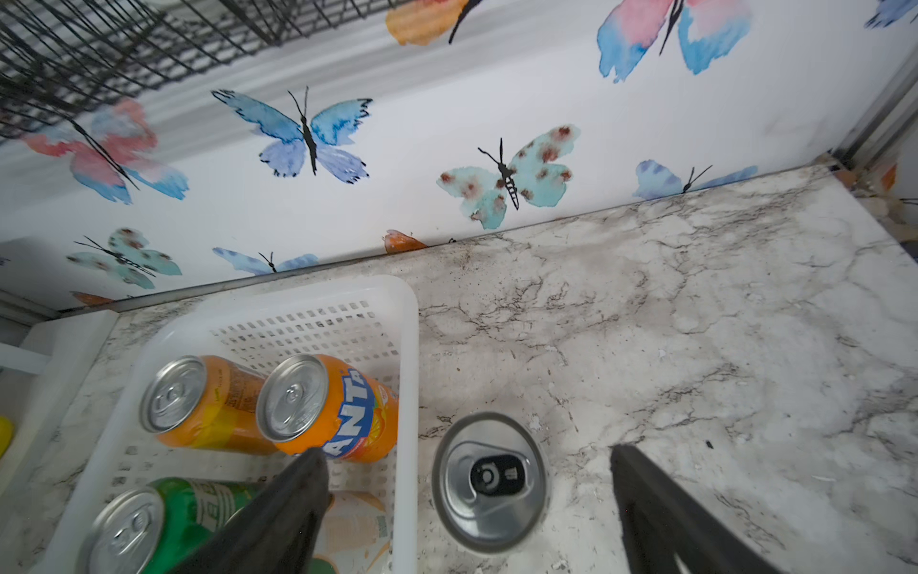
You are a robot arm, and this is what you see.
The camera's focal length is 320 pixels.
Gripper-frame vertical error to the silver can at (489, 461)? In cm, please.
4.7 down
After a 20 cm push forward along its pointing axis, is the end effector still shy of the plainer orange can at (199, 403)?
no
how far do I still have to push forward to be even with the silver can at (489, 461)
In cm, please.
3.7
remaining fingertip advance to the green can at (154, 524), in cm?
5.1
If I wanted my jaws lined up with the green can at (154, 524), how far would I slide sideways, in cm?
18.9 to the left
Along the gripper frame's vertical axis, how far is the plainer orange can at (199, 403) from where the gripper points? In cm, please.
8.7 down
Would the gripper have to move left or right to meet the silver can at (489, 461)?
right
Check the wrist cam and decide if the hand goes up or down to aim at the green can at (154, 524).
down
